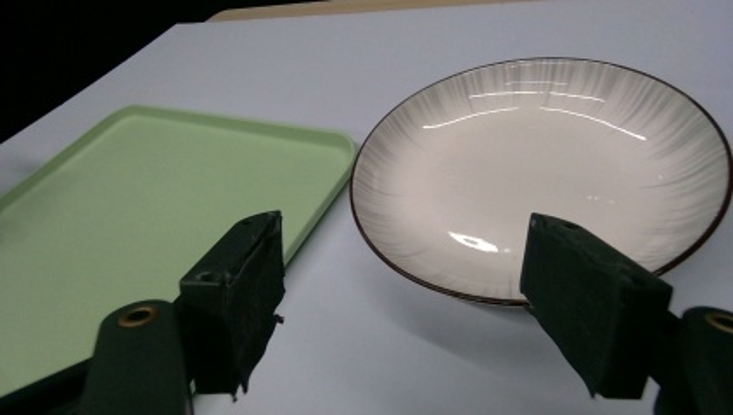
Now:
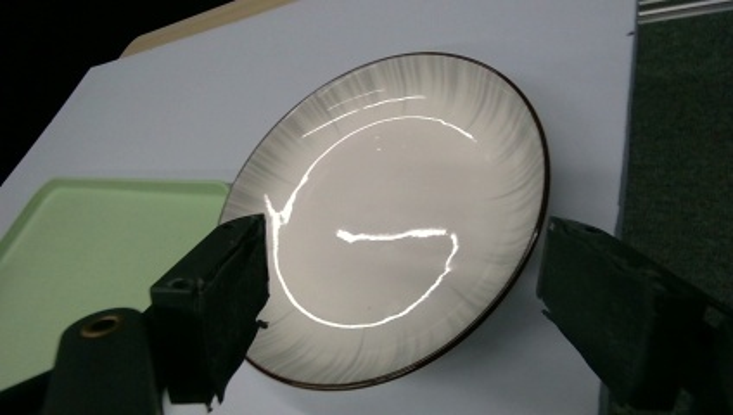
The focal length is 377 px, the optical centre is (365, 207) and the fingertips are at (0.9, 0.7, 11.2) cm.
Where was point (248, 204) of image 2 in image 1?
[381, 154]
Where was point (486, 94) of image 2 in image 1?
[647, 100]
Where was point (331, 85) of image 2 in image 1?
[479, 70]
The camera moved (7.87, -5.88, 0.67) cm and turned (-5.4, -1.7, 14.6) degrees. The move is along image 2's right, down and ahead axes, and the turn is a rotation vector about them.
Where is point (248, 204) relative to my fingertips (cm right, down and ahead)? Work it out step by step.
Match in image 1: (381, 154)
Lens distortion: small
With the camera's turn undone = (381, 154) rotated by (5.4, 1.7, -14.6) degrees = (374, 114)
Disparity in x = 374 - 248 = 126 px
Pixels from centre = 374 - 365 = 9 px
Depth = (focal length * move right - pixels from centre * move ahead) / disparity = (377 * 7.87 - 9 * 0.67) / 126 = (2966.99 - 6.03) / 126 = 2960.96 / 126 = 23.5 cm
Right of the camera = (x - centre x) * depth / focal length = (248 - 365) * 23.5 / 377 = -7.3 cm
Down from the camera = (y - centre y) * depth / focal length = (204 - 207) * 23.5 / 377 = -0.2 cm
Offset = (right, down, depth) - fingertips = (-7.3, -0.2, 23.5) - (0.9, 0.7, 11.2) = (-8.2, -0.9, 12.3) cm
Between the fingers? no
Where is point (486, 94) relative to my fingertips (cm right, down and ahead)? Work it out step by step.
Match in image 1: (647, 100)
Lens distortion: small
With the camera's turn undone = (647, 100) rotated by (5.4, 1.7, -14.6) degrees = (634, -17)
Disparity in x = 634 - 486 = 148 px
Pixels from centre = 634 - 365 = 269 px
Depth = (focal length * move right - pixels from centre * move ahead) / disparity = (377 * 7.87 - 269 * 0.67) / 148 = (2966.99 - 180.23) / 148 = 2786.76 / 148 = 18.8 cm
Right of the camera = (x - centre x) * depth / focal length = (486 - 365) * 18.8 / 377 = 6.0 cm
Down from the camera = (y - centre y) * depth / focal length = (94 - 207) * 18.8 / 377 = -5.6 cm
Offset = (right, down, depth) - fingertips = (6.0, -5.6, 18.8) - (0.9, 0.7, 11.2) = (5.1, -6.3, 7.6) cm
Between the fingers? no
